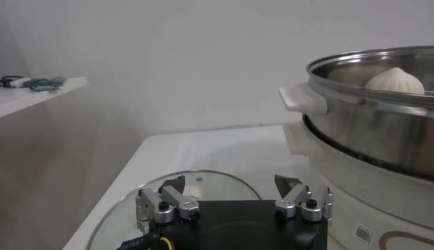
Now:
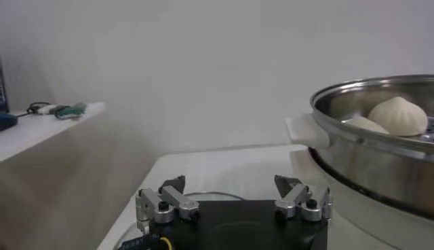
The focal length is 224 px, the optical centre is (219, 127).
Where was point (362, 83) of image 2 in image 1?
[360, 55]
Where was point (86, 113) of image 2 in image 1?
[65, 86]
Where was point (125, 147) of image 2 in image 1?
[110, 127]
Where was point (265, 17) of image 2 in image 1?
out of view
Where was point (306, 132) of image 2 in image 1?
[302, 98]
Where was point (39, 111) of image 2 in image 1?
[12, 83]
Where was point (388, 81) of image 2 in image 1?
[386, 53]
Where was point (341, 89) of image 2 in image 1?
[338, 60]
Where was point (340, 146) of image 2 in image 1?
[338, 111]
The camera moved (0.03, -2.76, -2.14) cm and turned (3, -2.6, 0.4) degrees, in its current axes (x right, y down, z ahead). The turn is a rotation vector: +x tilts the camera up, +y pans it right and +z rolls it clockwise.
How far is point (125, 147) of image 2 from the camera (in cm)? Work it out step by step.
In image 1: (110, 127)
Lens distortion: small
With the camera's turn undone = (110, 127) rotated by (-3, 2.6, -0.4) degrees = (122, 139)
Disparity in y = 139 − 147 = -8 px, too small to triangulate
Depth by eye ≈ 74.1 cm
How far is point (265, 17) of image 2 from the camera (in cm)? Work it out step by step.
In image 1: out of view, so can't triangulate
Depth by eye ≈ 56.3 cm
